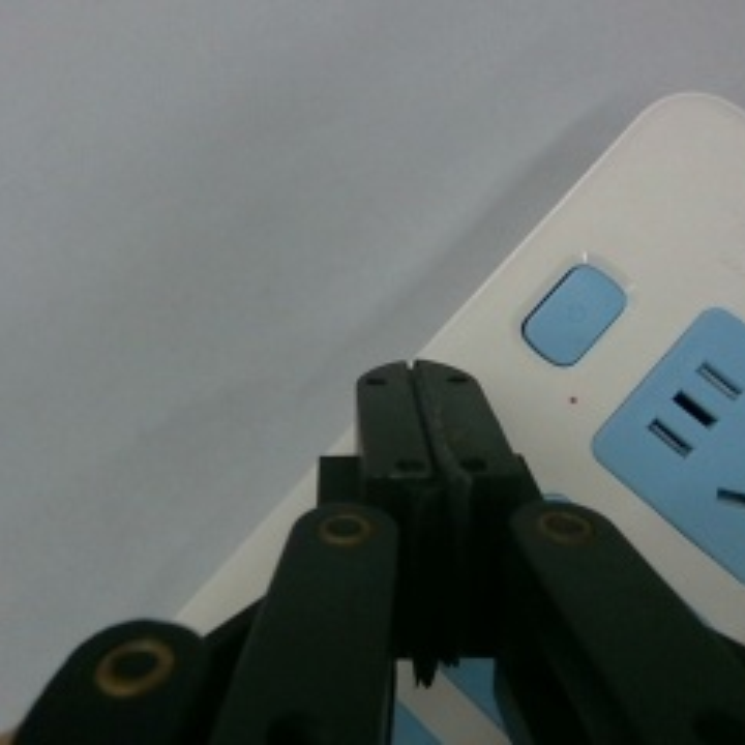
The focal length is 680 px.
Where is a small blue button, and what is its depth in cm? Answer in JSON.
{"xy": [582, 302], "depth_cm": 11.8}
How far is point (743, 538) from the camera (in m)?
0.11
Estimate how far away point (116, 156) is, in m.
0.17
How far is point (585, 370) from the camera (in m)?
0.12
